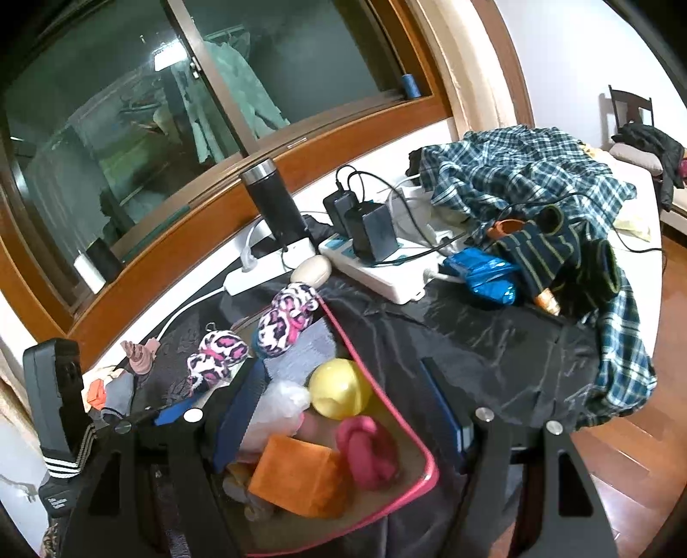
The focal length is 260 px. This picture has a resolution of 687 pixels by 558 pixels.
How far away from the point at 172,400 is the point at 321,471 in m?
0.313

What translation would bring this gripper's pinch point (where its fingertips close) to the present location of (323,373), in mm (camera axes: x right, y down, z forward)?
(-13, 30, 81)

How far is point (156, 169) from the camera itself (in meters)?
0.714

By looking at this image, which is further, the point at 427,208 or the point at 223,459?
the point at 427,208

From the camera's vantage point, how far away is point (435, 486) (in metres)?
0.148

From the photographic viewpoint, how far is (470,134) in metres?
0.540

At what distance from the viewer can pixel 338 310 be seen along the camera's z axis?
338 mm

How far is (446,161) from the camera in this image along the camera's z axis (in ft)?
1.068

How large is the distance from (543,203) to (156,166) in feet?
3.594

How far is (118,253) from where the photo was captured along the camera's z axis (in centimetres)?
51.7

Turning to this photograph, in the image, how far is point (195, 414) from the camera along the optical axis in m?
0.072

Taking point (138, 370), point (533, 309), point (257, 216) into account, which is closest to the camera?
point (533, 309)

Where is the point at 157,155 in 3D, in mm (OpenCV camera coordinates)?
(-649, -497, 692)

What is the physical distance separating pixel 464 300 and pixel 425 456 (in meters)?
0.188

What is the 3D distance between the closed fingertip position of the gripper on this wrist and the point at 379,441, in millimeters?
83

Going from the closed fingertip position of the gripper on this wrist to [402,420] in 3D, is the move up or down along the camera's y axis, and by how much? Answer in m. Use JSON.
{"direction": "down", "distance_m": 0.044}

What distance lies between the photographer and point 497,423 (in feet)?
0.210

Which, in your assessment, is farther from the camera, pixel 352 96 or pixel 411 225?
pixel 352 96

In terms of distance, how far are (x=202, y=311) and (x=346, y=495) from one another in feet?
1.525

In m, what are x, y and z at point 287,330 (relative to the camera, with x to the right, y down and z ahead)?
(-0.046, 0.034, 0.238)

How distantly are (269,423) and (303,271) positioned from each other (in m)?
0.245

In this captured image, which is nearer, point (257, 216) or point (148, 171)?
point (257, 216)

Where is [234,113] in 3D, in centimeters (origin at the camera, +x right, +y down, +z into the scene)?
(-28.3, -49.3, 55.9)

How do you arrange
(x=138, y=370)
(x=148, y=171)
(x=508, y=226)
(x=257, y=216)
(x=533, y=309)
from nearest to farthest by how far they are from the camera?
(x=533, y=309) → (x=508, y=226) → (x=138, y=370) → (x=257, y=216) → (x=148, y=171)

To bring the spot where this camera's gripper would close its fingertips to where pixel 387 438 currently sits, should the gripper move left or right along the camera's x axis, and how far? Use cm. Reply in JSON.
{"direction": "right", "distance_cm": 3.5}

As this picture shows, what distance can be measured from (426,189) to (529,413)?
0.390 m

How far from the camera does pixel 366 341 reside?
28.4 cm
